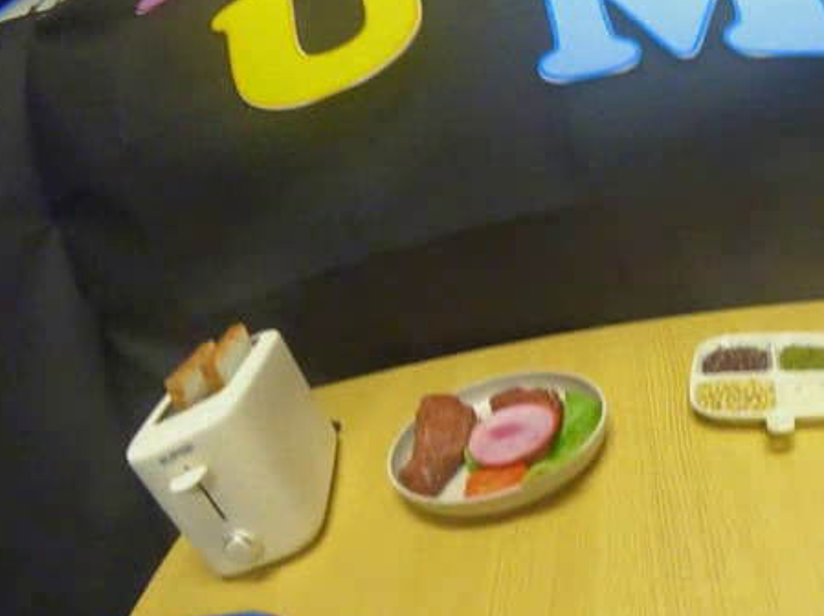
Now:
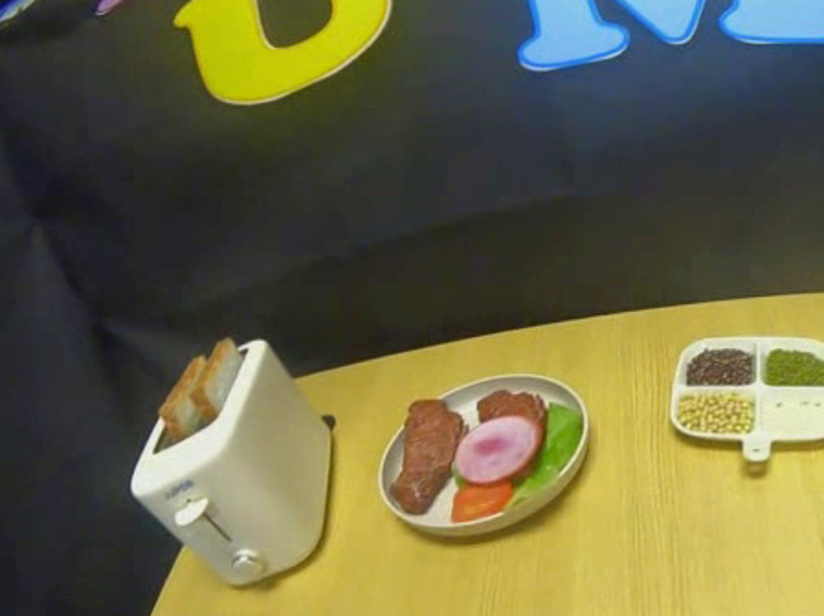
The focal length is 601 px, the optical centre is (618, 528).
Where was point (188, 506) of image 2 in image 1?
[184, 473]
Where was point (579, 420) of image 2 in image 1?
[597, 406]
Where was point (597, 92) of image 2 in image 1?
[611, 103]
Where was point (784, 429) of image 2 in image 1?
[806, 407]
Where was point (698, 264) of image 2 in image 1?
[707, 273]
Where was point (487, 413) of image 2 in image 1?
[501, 405]
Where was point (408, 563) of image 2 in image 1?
[415, 547]
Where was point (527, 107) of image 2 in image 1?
[545, 117]
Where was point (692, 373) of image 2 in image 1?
[708, 365]
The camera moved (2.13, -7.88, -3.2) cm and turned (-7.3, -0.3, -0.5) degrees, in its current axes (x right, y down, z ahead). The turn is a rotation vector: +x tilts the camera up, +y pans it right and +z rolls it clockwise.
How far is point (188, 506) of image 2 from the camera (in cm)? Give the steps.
In image 1: (184, 473)
Lens distortion: too large to triangulate
Depth ≈ 40.5 cm
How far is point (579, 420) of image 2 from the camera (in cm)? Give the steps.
In image 1: (597, 406)
Lens distortion: too large to triangulate
Depth ≈ 53.6 cm
